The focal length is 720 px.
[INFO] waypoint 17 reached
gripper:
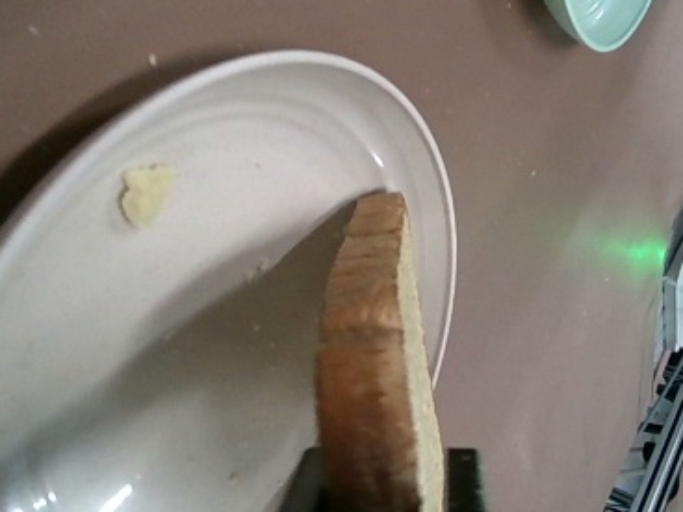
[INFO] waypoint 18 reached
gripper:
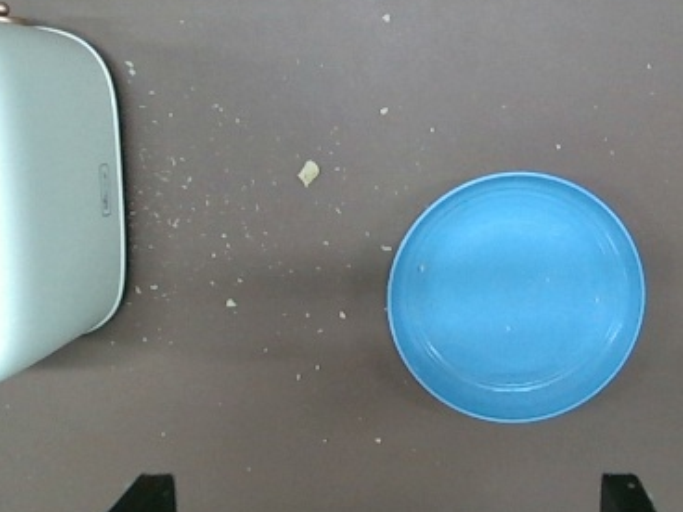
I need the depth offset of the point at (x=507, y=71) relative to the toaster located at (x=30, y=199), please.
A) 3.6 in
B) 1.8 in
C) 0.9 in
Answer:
A)
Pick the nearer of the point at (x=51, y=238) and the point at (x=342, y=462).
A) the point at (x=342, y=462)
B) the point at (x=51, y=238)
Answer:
B)
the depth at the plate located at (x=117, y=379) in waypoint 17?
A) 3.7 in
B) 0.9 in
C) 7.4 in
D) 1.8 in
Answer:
C)
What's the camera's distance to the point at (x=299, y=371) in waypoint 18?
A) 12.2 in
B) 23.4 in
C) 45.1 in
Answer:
B)
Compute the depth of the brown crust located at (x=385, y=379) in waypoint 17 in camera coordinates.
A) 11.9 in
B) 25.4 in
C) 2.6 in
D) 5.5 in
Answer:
D)
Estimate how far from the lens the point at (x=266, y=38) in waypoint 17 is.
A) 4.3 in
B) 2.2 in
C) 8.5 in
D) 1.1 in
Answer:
C)
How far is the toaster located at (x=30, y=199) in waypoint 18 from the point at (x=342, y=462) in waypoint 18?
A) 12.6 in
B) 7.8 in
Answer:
A)
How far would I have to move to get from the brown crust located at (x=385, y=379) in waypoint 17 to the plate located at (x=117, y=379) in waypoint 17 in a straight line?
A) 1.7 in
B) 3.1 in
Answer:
B)
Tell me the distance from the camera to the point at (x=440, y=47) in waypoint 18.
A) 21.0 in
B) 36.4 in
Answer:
A)
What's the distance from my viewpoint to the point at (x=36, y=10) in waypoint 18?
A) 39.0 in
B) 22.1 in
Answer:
B)
